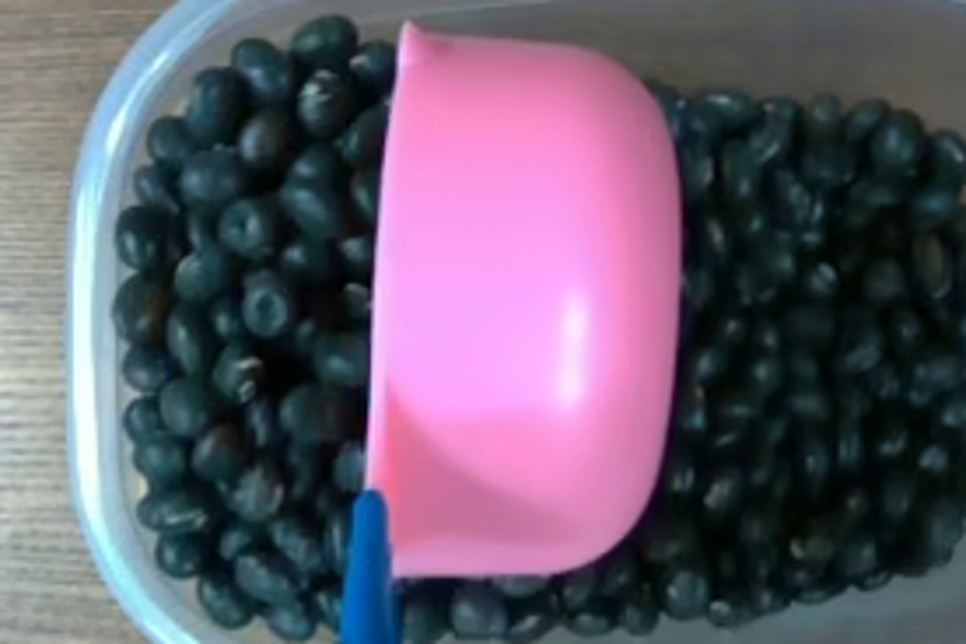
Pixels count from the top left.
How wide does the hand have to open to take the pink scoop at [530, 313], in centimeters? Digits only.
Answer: 3.9
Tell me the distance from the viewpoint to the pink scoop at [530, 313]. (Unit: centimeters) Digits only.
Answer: 13.7
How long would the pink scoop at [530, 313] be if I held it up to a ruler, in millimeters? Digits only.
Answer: 69
